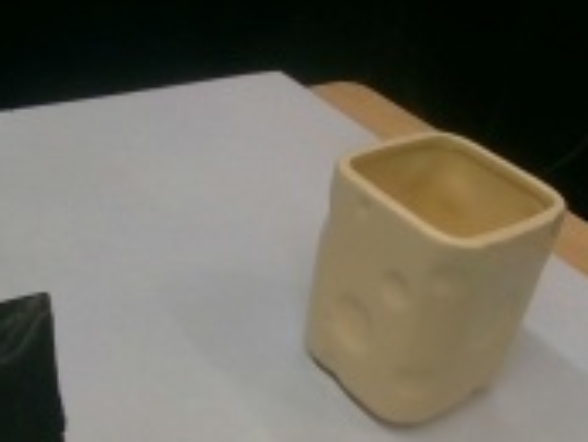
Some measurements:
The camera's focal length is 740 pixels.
what is distance of the spot at pixel (552, 69) to the camera
(Unit: inches) Tell me briefly.
Answer:
Somewhere near 63.4 inches.
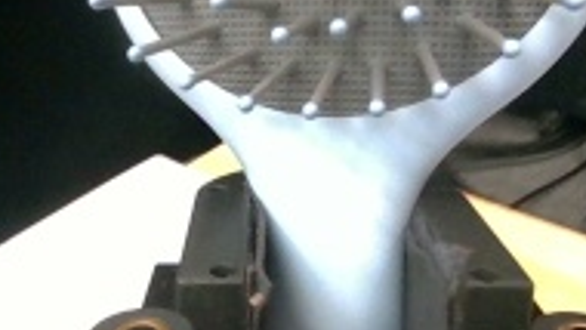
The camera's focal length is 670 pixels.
what is distance of the spot at pixel (266, 72) to the camera
(Unit: inches) Tell me briefly.
Answer:
Somewhere near 3.3 inches.
